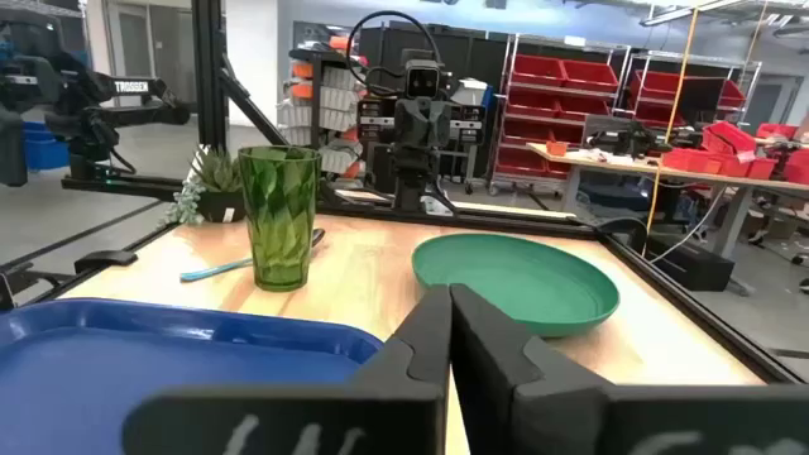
If a scanner read this picture from top to bottom, which of the blue handle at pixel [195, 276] or the cup would get scanned last?
Answer:
the blue handle
Which direction, left or right, would a camera pan that heads toward the blue handle?
Answer:
left
If the camera rolled a full turn around its lens axis, which side of the image would the cup be on, left or right?
Answer:
left
If the image is covered over from the top downward, is the blue handle hidden before the cup?
Answer:
no
